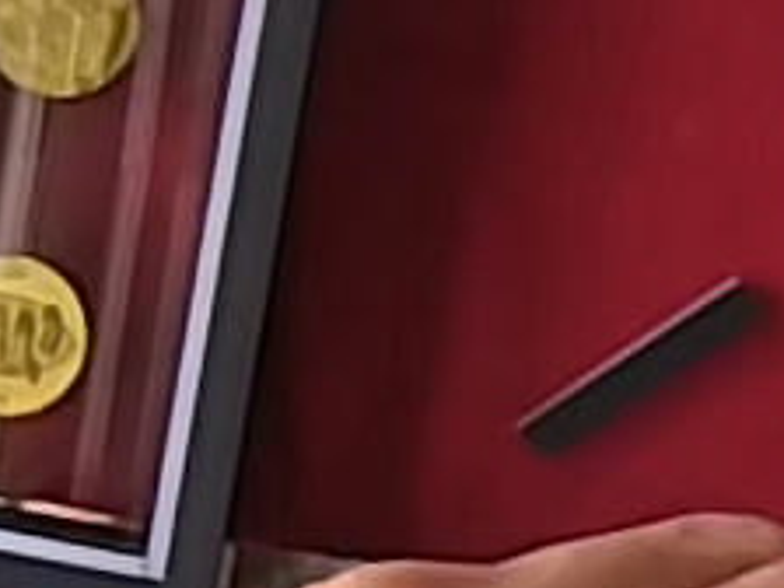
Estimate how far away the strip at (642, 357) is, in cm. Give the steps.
Endpoints: (525, 449), (760, 291)
Physical size ≈ 8.8 cm
Size in pixels = √((760 − 525)² + (449 − 291)²) = 283 px
Focal length ≈ 2060 px
Distance = focal length × physical size / size in pixels = 2060 × 8.8 / 283 = 64.1 cm
